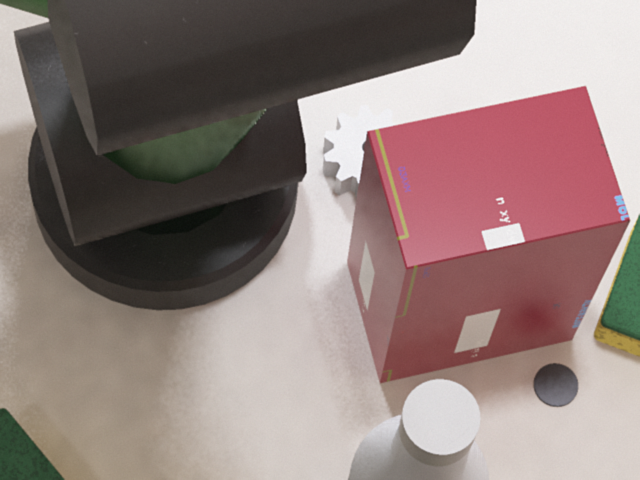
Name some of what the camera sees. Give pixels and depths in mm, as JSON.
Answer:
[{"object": "box", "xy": [482, 231], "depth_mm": 867}]

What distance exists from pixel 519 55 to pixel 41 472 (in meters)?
0.347

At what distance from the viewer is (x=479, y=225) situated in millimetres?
868

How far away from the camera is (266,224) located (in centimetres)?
100.1

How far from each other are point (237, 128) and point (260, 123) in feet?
0.505

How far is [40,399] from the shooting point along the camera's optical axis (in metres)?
0.997

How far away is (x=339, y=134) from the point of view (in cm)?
103.8

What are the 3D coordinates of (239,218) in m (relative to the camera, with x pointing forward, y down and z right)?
(1.001, -0.011, -0.041)

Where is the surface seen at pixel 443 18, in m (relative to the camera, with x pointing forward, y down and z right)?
(0.570, -0.064, 0.035)

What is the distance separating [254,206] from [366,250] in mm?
76

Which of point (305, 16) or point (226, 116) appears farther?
point (226, 116)

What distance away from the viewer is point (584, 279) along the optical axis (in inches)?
36.73

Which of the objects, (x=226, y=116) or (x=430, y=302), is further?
(x=430, y=302)

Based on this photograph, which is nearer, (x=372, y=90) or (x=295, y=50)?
(x=295, y=50)

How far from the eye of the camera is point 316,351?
101.3 centimetres

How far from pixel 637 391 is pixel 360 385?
14.2cm

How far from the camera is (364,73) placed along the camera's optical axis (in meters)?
0.587

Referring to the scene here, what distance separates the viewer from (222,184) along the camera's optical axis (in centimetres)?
92.9
